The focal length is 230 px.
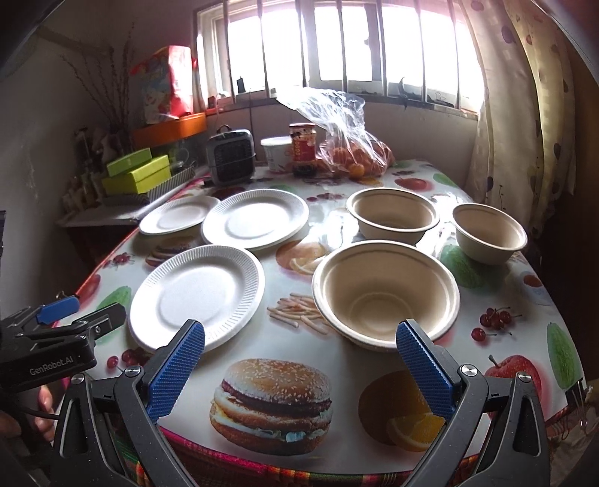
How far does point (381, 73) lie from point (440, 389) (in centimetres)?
94.7

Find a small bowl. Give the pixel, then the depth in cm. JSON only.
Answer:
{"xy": [489, 232], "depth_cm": 27.4}

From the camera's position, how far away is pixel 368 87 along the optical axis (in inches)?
25.08

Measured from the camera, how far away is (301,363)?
180 mm

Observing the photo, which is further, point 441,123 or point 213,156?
point 441,123

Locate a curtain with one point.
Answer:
(524, 112)

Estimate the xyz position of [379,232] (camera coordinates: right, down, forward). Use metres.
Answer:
(0.093, -0.027, 0.256)

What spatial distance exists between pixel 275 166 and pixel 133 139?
696mm

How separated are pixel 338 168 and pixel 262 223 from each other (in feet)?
0.904

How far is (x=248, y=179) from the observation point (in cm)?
57.4

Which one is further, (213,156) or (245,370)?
(213,156)

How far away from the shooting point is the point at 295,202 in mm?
390

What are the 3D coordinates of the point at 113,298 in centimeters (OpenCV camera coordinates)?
(-27.0, 6.4, 25.1)

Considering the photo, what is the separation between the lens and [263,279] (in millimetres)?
250

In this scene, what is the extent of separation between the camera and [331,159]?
21.63 inches

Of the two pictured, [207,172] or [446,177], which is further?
[207,172]

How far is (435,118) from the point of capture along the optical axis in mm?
592

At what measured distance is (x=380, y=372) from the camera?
165mm

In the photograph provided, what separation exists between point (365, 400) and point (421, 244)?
0.236m
